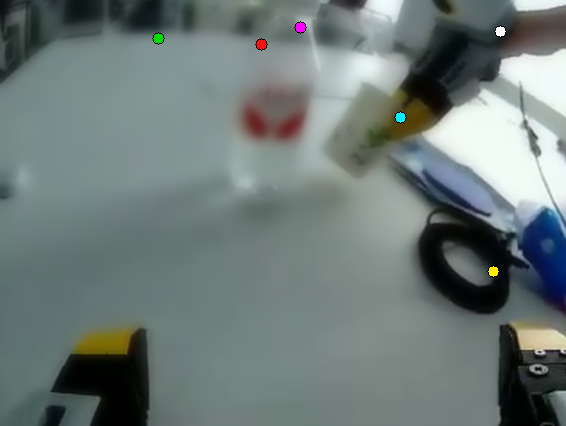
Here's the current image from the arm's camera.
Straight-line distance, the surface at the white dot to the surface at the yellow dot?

22.9 cm

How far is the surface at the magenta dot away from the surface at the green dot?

78.6 cm

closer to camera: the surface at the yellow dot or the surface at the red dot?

The surface at the red dot

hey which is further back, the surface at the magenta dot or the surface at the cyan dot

The surface at the cyan dot

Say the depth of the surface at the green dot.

76.1 cm

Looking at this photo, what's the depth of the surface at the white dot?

17.9 cm

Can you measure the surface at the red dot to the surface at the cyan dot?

14.1 cm

